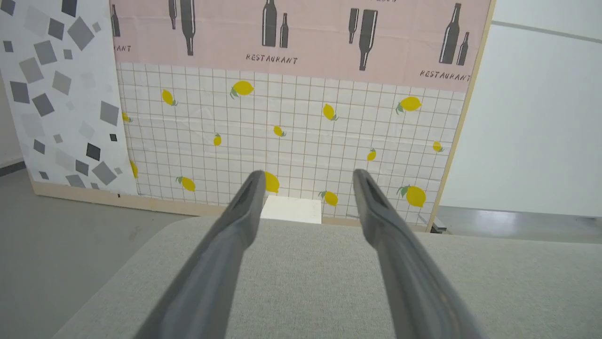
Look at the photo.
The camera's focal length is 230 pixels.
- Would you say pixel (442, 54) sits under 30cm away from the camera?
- Nope
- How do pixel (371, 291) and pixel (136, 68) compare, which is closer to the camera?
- Pixel (371, 291)
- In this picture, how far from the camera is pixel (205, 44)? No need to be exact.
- 77cm
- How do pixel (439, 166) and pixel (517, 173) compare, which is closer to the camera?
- Pixel (439, 166)
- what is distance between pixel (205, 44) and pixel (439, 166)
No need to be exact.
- 93cm
